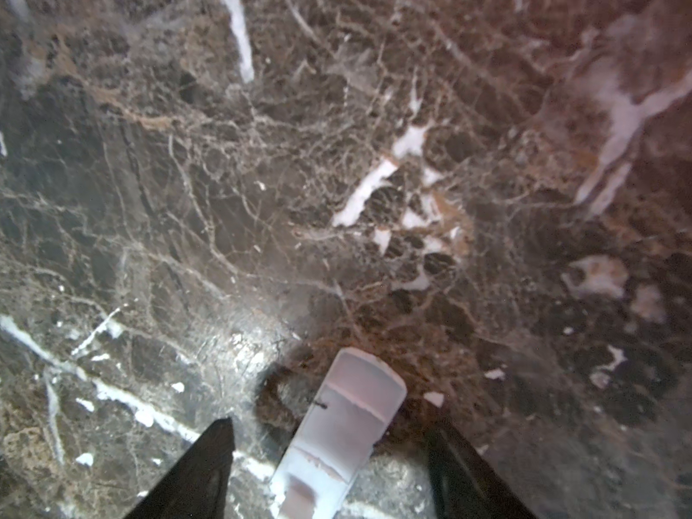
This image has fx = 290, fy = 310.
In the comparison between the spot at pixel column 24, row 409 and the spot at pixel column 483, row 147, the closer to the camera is the spot at pixel column 483, row 147.
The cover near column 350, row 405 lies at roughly 9.8 cm from the camera.
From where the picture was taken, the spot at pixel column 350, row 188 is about 9.7 cm away.
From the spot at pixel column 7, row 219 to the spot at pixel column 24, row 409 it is 7.7 cm.
